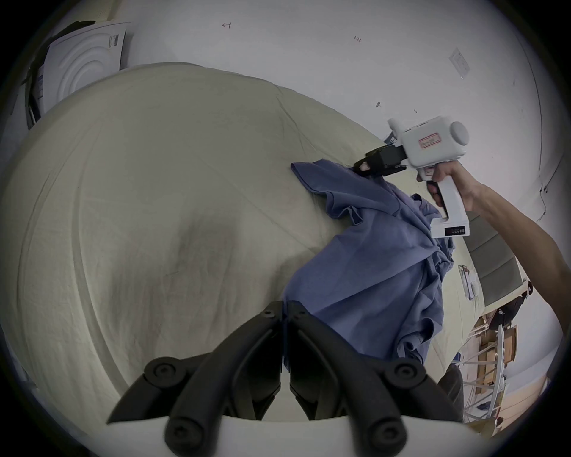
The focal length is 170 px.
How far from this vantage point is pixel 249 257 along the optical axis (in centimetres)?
13.9

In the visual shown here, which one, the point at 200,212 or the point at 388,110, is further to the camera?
the point at 388,110

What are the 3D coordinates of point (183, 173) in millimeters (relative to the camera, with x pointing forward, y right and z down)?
(147, -105, -57)

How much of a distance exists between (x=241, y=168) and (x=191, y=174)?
0.059m

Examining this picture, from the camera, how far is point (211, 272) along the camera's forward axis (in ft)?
0.388

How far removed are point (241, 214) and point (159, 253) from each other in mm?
80

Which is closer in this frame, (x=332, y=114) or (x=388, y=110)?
(x=332, y=114)

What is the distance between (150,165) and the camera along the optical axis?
0.443ft

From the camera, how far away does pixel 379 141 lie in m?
0.770

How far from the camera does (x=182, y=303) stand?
9.8 centimetres

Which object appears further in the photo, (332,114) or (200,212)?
(332,114)

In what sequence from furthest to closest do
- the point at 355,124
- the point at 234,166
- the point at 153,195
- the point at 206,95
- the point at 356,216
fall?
the point at 355,124
the point at 206,95
the point at 356,216
the point at 234,166
the point at 153,195

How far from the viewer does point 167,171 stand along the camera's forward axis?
14.1 centimetres

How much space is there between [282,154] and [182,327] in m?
0.239

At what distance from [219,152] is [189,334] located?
0.631 ft

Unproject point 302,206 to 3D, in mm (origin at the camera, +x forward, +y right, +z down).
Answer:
(196, 19, -26)

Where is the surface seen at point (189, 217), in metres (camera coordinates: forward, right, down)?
(0.129, -0.082, -0.010)

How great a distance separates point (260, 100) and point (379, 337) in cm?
52.2

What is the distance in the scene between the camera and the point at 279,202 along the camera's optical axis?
18.4 cm

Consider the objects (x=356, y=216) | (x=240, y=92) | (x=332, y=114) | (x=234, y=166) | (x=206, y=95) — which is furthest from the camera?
(x=332, y=114)

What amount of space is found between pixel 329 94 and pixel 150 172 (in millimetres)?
1006

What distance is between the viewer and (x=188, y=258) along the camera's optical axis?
0.114 m

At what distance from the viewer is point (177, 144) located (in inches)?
6.46
